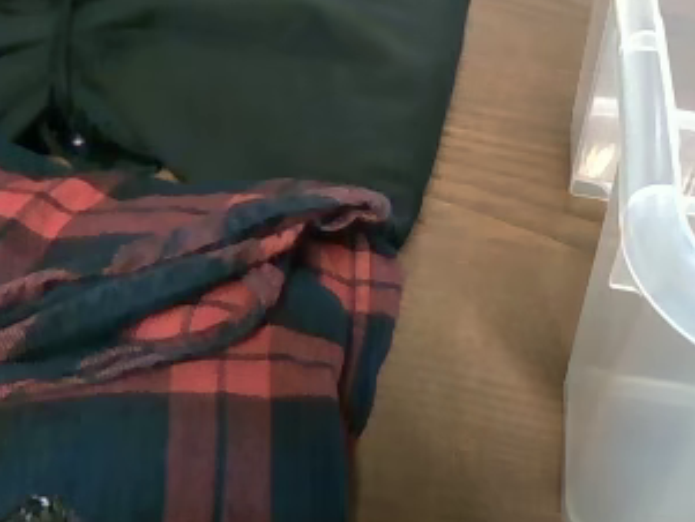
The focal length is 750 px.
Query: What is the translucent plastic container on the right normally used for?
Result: It is normally used for storing or carrying items.
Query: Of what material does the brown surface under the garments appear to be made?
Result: Wood
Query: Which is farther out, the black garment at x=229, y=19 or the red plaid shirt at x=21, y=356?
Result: black garment
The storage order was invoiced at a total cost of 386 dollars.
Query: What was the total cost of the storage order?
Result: The total cost of the storage order was 386 dollars.
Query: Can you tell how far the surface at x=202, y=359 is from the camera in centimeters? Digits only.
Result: 22.6
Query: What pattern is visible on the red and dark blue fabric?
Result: A plaid pattern
